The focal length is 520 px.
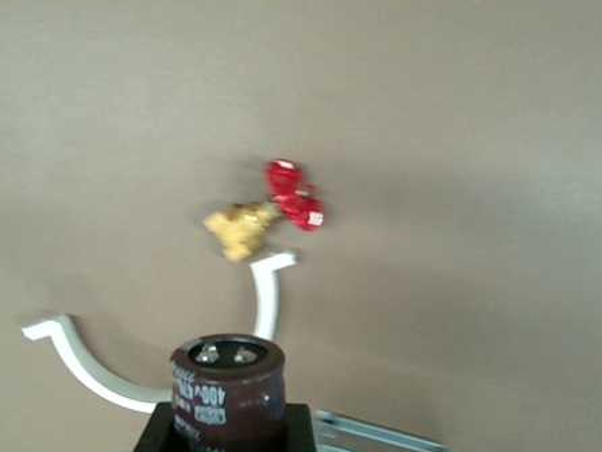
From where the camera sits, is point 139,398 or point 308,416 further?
point 139,398

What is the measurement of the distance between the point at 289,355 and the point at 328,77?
19.9cm

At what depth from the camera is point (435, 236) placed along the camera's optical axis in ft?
1.228

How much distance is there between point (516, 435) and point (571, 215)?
0.553ft

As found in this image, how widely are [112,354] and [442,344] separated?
0.245 m

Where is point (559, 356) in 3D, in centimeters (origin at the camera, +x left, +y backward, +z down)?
(-18.8, -38.9, 9.6)

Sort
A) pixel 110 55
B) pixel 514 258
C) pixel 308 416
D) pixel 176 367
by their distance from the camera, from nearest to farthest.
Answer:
pixel 176 367 → pixel 308 416 → pixel 110 55 → pixel 514 258

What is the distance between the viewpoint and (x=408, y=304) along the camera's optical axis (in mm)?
381

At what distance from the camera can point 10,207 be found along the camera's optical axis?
14.37 inches

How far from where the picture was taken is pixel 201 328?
38.1 cm

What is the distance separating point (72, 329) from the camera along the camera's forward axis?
373 millimetres

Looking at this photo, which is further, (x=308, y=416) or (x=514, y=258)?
(x=514, y=258)

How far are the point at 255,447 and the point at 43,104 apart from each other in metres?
0.317

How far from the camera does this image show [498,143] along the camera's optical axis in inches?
14.41

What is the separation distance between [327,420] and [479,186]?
0.659 ft

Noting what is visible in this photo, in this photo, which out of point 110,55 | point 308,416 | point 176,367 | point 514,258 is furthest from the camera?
point 514,258

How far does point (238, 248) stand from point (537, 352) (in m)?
0.231

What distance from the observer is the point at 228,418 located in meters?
0.122

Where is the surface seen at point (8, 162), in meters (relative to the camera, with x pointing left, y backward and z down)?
(0.209, -0.361, -0.046)

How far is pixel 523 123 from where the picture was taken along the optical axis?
0.364 metres

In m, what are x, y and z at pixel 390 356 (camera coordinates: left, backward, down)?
(-0.066, -0.386, 0.097)

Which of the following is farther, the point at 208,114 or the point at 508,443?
the point at 508,443

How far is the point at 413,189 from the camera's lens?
369 mm
